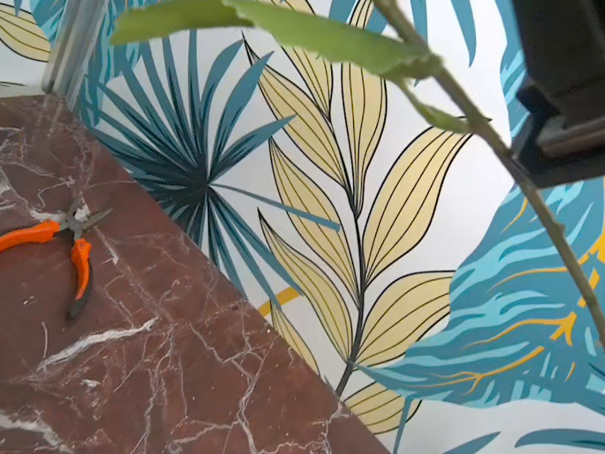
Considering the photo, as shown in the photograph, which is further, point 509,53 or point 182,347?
point 182,347

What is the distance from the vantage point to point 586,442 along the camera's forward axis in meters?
0.527

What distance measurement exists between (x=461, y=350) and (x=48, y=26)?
2.171 ft

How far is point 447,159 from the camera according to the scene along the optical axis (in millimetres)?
505

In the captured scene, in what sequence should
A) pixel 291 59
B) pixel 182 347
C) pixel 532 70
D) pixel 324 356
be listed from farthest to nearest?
pixel 324 356 → pixel 291 59 → pixel 182 347 → pixel 532 70

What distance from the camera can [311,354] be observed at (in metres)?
0.658

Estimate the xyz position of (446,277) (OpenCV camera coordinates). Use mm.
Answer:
(162, 53, 543)

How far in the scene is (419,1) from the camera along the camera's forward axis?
1.543ft

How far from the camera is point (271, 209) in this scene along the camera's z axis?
0.619 m

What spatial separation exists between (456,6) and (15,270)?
485mm

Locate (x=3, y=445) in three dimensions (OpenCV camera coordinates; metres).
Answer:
(-0.225, 0.153, 0.354)

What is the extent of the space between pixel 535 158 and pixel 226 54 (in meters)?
0.511

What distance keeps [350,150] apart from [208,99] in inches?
7.95

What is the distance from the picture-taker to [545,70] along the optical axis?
4.05 inches

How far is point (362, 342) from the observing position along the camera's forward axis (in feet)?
2.022

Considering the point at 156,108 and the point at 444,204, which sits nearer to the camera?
the point at 444,204

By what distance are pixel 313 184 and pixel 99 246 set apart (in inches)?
10.09

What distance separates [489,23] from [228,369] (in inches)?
16.53

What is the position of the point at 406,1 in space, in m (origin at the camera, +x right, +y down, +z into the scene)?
(0.104, -0.211, 0.475)

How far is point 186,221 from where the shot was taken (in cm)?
68.9

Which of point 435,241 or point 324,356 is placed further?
point 324,356

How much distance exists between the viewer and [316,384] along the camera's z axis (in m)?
0.581

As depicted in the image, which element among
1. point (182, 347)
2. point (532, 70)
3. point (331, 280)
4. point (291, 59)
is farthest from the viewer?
point (331, 280)
